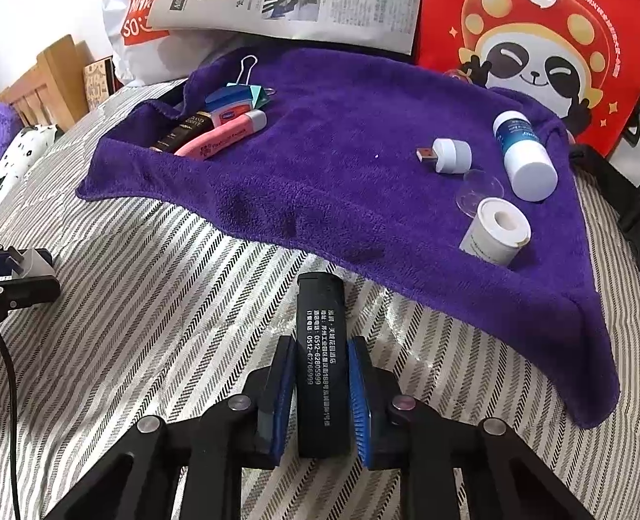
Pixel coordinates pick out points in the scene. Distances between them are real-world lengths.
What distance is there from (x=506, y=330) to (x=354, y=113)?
19.8cm

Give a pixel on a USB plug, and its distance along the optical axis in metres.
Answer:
(446, 151), 0.166 metres

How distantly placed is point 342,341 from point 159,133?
22.5 cm

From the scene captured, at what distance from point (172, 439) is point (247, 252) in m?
0.106

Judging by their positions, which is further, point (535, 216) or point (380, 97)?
point (380, 97)

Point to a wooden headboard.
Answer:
[48,84]

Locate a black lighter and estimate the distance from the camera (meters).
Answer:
(319, 356), 0.113 meters

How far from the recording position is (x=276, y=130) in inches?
8.38

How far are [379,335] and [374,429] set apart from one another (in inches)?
2.42

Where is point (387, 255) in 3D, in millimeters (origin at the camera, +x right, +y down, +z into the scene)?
(27, -2, 120)

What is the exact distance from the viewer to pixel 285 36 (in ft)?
0.792

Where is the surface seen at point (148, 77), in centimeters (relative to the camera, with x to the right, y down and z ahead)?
(-24.1, -26.1, 31.4)

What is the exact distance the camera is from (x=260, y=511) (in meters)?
0.086

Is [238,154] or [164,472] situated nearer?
[164,472]

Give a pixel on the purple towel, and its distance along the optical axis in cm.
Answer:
(340, 144), 20.1 cm

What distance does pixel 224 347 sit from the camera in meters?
0.127

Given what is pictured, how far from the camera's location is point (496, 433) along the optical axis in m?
0.061

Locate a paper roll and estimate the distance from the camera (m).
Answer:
(495,230), 0.119 m

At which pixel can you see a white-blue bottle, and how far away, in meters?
(523, 155), 0.154 meters

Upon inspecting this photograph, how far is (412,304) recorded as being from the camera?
13.7 cm

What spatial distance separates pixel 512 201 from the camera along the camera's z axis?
0.561 ft

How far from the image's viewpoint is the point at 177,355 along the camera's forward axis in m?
0.124

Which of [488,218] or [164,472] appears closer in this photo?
[164,472]
